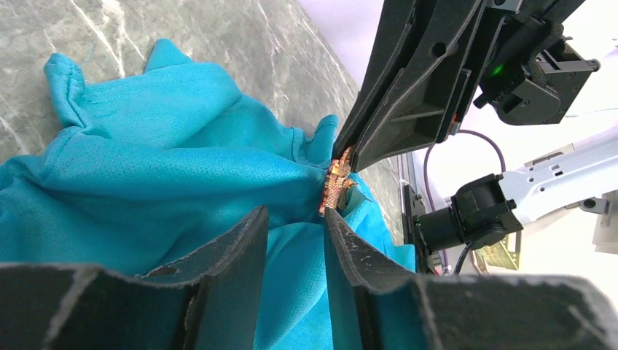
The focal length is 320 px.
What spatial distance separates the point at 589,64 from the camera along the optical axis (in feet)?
0.860

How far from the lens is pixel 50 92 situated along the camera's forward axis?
16.0cm

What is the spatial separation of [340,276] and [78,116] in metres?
0.150

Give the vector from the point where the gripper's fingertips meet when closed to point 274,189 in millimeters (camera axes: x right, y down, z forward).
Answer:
(-11, -11, 13)

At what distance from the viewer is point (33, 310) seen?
0.101 ft

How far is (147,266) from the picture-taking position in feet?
0.486

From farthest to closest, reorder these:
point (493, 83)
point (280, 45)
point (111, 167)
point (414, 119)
point (280, 45) > point (493, 83) > point (414, 119) > point (111, 167)

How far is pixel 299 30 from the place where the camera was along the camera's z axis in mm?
480

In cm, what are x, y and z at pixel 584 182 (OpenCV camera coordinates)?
(34.0, 0.7, 38.3)

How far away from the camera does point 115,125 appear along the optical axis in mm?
163

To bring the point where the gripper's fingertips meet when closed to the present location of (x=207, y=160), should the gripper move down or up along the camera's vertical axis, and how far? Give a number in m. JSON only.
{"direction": "up", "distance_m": 0.025}

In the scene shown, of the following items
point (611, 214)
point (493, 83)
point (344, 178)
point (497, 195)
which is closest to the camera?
point (344, 178)

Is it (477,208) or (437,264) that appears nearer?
(477,208)

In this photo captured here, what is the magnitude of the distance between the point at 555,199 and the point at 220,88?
43.2 cm

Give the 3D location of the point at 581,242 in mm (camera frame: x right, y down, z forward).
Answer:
(1016, 244, 1158)

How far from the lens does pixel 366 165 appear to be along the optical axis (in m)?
0.179

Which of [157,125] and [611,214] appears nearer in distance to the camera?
[157,125]

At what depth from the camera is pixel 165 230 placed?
5.97 inches

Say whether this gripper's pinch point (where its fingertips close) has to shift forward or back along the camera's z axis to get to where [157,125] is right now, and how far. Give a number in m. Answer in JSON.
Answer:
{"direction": "forward", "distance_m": 0.031}

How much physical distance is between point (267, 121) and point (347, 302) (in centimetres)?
23.8

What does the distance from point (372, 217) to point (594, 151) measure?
0.941ft

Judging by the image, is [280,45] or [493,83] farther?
[280,45]

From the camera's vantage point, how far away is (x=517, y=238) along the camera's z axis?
101.0 centimetres

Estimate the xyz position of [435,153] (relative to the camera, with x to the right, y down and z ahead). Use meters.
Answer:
(0.309, -0.057, 0.763)

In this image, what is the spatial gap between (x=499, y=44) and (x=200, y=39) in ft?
0.845

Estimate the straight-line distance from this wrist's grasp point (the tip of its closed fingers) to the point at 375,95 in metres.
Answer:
0.084

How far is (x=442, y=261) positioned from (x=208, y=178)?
20.17 inches
